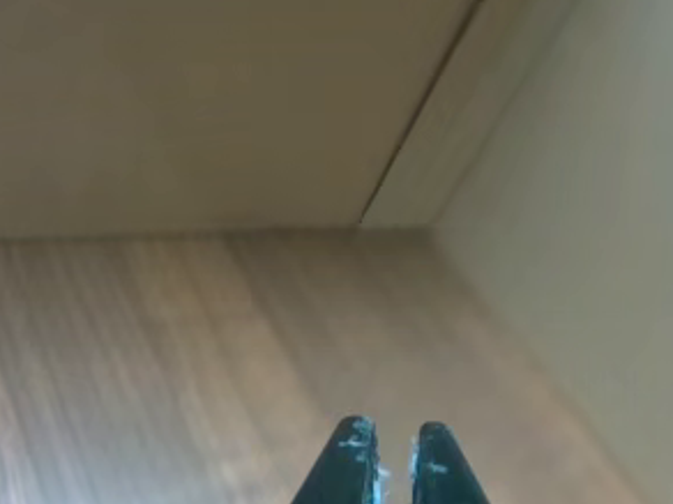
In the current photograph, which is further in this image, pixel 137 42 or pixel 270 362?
pixel 270 362

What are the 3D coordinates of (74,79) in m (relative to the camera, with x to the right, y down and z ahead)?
(-0.190, -0.127, 0.555)

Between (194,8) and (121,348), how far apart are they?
0.869 feet

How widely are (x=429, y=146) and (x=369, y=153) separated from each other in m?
0.07

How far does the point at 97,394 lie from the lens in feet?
1.82

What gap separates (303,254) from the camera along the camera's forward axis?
0.76 m

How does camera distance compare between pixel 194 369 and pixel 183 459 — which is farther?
pixel 194 369

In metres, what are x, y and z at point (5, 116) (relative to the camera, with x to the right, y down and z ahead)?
(-0.237, -0.099, 0.551)

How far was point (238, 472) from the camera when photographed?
0.55 meters

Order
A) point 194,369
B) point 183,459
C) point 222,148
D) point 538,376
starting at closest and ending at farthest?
point 183,459
point 194,369
point 222,148
point 538,376

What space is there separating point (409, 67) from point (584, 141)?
0.19 m

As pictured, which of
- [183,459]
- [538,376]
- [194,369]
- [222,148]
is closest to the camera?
[183,459]

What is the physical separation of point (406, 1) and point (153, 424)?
0.40 meters

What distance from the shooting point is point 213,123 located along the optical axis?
2.095 ft

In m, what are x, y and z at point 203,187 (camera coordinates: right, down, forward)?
(-0.118, -0.059, 0.684)

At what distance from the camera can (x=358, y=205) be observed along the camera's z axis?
798 millimetres

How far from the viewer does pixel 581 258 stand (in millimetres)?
726

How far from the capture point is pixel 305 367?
2.138 feet

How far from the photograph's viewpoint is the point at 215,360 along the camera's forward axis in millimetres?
618

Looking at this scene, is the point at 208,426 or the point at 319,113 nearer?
the point at 208,426

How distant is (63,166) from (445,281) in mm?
417

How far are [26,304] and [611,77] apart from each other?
21.50 inches

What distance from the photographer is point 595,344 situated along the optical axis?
28.32 inches
